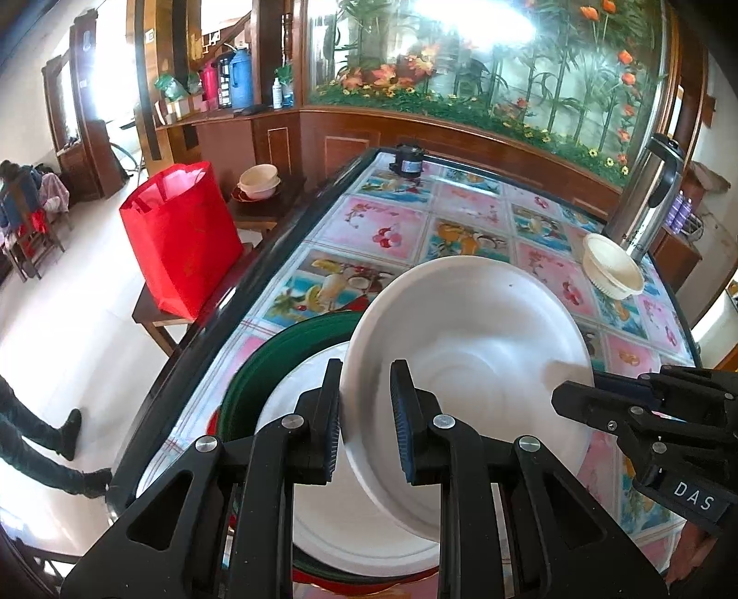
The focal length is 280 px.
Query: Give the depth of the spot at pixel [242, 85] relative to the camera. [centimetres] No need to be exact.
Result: 105 cm
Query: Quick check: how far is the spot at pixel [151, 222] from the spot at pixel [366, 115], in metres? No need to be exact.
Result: 1.07 m
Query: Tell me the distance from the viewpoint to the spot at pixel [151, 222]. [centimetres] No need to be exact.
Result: 40 cm
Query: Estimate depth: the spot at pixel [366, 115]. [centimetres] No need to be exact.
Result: 109 cm
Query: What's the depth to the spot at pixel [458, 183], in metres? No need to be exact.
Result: 0.53 m
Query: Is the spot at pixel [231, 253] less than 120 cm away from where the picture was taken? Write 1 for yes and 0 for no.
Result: 1
